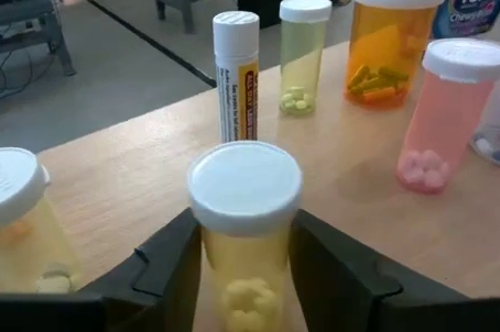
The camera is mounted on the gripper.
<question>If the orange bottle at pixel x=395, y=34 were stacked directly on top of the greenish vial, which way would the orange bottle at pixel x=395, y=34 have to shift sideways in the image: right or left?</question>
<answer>left</answer>
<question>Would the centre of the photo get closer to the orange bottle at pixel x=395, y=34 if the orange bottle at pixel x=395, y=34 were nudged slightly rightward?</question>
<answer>no</answer>
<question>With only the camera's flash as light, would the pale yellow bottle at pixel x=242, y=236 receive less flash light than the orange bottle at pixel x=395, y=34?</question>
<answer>no</answer>
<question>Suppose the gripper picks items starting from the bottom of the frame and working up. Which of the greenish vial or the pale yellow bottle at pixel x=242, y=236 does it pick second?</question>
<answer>the greenish vial</answer>
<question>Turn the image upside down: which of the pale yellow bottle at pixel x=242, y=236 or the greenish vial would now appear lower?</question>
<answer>the greenish vial</answer>
